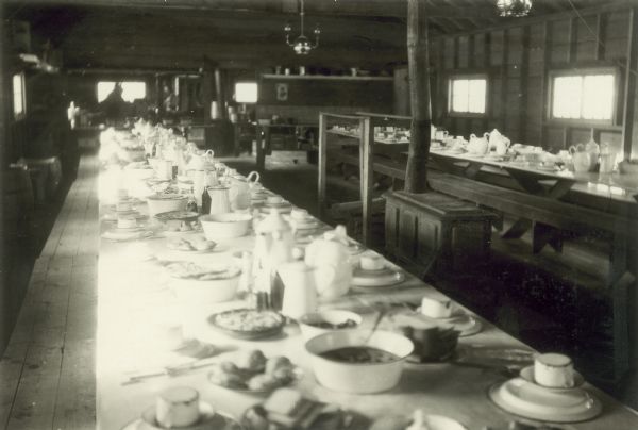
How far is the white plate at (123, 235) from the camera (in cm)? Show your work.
Endpoints: (101, 235), (152, 235)
Physical span ≈ 27.8 cm
Span in the image = 152 − 101 = 51 px
Focal length ≈ 700 px
Depth = focal length × physical span / span in the image = 700 × 27.8 / 51 = 381.6 cm
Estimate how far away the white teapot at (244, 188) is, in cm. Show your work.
Endpoints: (240, 175), (240, 210)
Physical span ≈ 22.9 cm
Span in the image = 210 − 175 = 35 px
Depth = focal length × physical span / span in the image = 700 × 22.9 / 35 = 458.0 cm
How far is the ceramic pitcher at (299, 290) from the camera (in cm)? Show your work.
Endpoints: (295, 261), (299, 319)
Physical span ≈ 19.4 cm
Span in the image = √((299 − 295)² + (319 − 261)²) = 58 px
Depth = focal length × physical span / span in the image = 700 × 19.4 / 58 = 234.1 cm
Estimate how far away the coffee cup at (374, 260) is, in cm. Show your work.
Endpoints: (359, 261), (385, 261)
Physical span ≈ 11.4 cm
Span in the image = 385 − 359 = 26 px
Depth = focal length × physical span / span in the image = 700 × 11.4 / 26 = 306.9 cm
